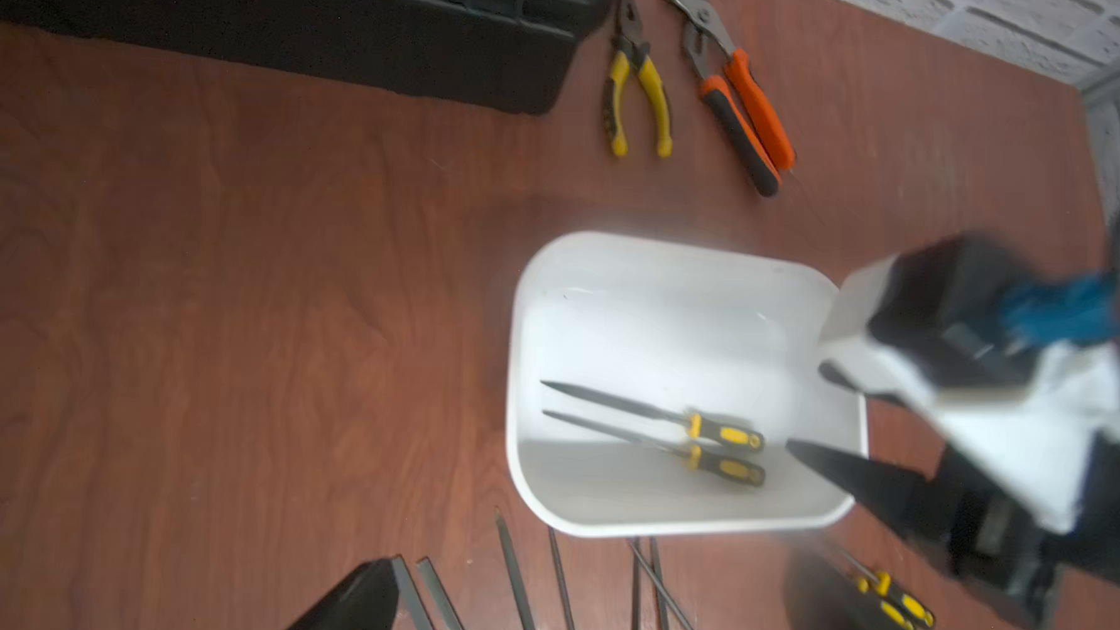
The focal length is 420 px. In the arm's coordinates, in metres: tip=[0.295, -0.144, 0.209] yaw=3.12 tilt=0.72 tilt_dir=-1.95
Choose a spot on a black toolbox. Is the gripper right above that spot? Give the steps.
Black toolbox: at (454, 21)
Spot straight below the gripper: (516, 488)
Gap right in the image ~ -0.045 m
Gap up in the image ~ 0.234 m
Image right, in the arm's axes = (cos(yaw), sin(yaw)) = (cos(3.12), sin(3.12)) = (-1.000, 0.022)
Image up, in the arm's axes = (-sin(yaw), cos(yaw)) = (-0.022, -1.000)
Move = gap right * image right + gap up * image up = -0.045 * (-1.000, 0.022) + 0.234 * (-0.022, -1.000) = (0.040, -0.235) m
Target = tip + move = (0.295, -0.144) + (0.040, -0.235) = (0.335, -0.379) m
Distance to move = sqrt(0.040**2 + (-0.235)**2) = 0.238 m
Lined up (within 0.02 m)? 0.238 >= 0.02, so no
